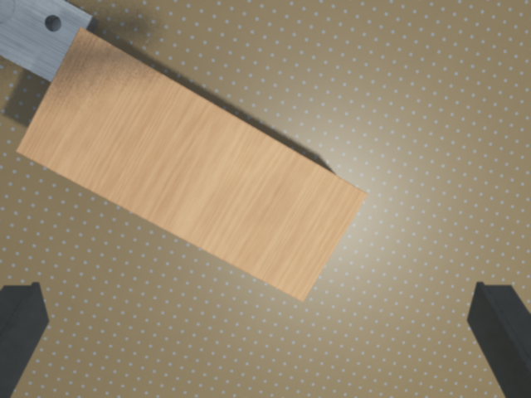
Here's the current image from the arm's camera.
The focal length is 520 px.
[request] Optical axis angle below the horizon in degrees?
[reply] 79
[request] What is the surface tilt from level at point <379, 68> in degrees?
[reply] 0
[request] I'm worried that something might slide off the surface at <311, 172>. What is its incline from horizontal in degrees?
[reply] 0
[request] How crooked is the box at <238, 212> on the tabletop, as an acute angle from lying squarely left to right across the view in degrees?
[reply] 30
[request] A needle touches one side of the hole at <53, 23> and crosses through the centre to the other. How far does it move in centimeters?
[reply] 1.1
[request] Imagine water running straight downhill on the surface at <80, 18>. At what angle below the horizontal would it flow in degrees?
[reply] 0
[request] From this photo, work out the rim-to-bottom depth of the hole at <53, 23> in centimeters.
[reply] 1.5
